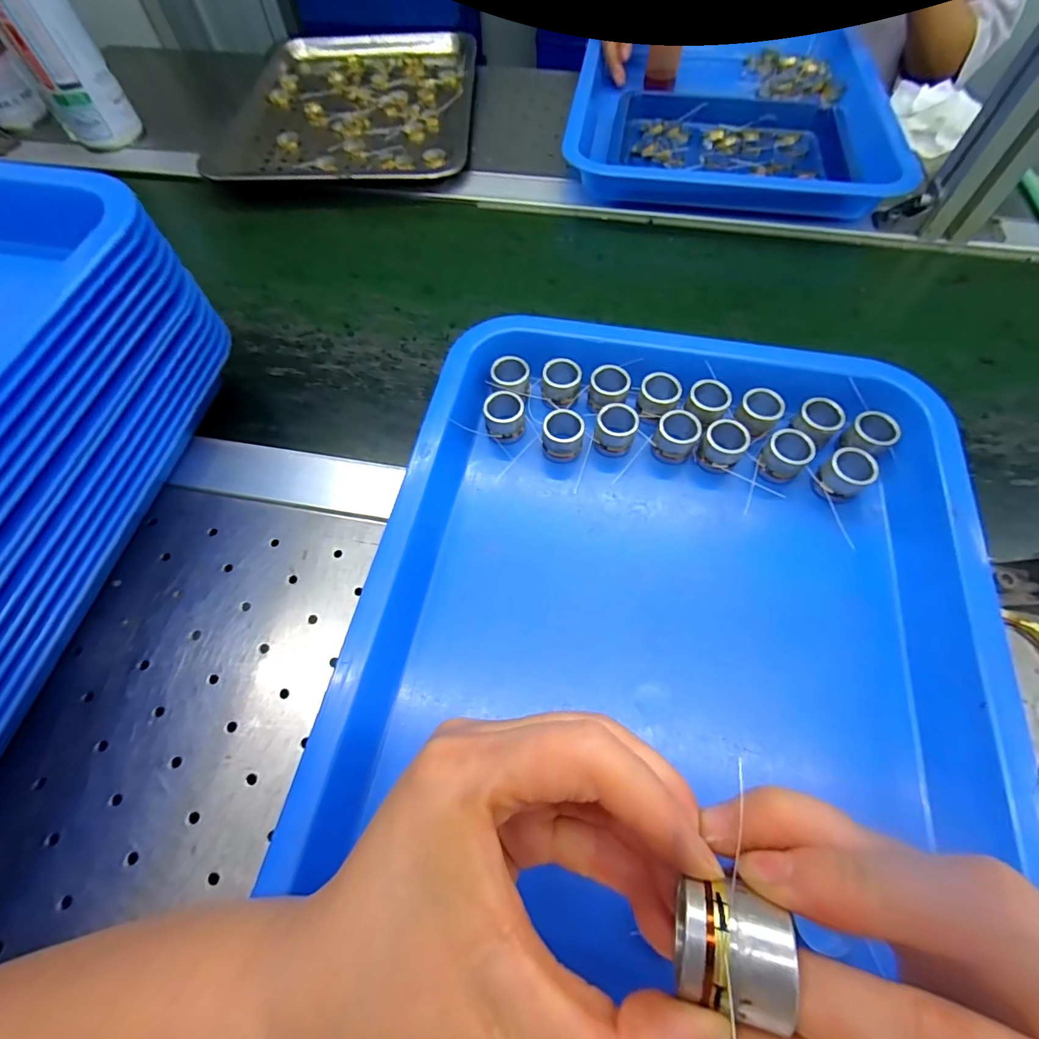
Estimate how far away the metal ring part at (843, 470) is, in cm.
28.2
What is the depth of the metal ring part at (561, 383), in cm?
31.4
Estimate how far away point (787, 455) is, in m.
0.277
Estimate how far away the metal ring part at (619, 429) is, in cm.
30.1
